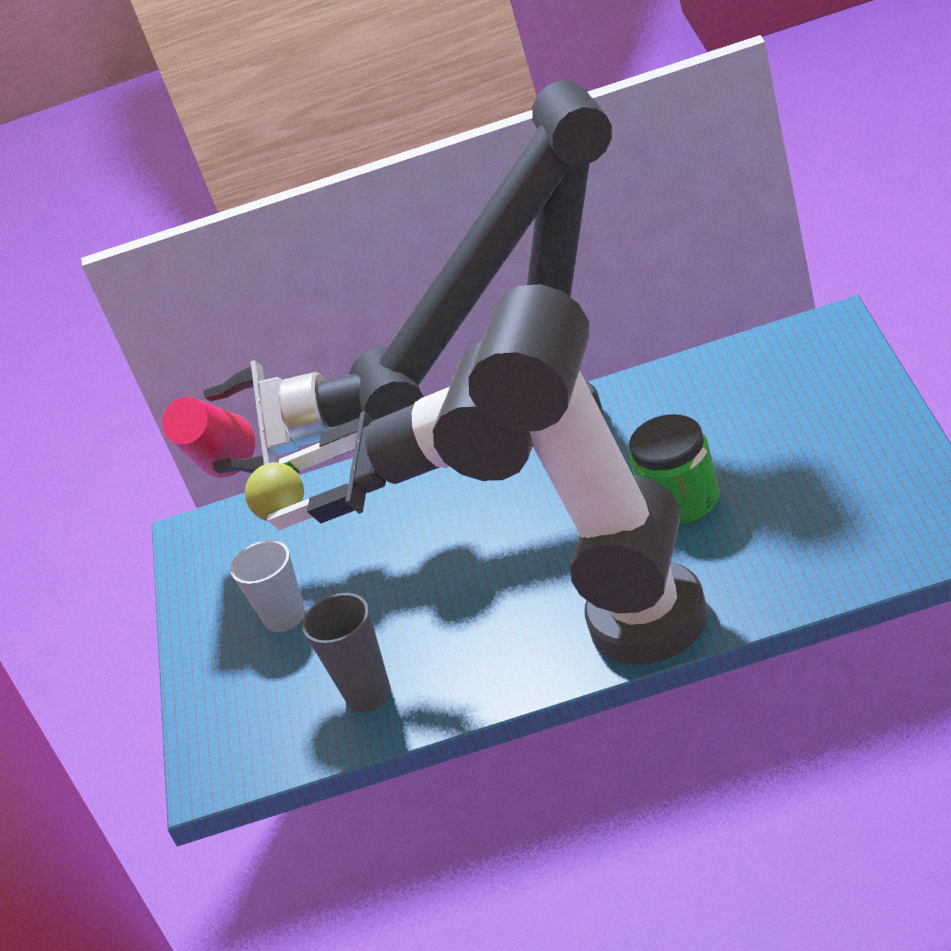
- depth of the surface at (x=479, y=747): 1.94 meters
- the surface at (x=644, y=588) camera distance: 1.87 meters
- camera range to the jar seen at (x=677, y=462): 2.02 meters
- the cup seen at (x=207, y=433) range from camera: 2.08 meters
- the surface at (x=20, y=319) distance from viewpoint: 4.38 meters
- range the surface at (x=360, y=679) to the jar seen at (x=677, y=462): 0.40 meters
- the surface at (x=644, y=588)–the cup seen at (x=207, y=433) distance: 0.52 meters
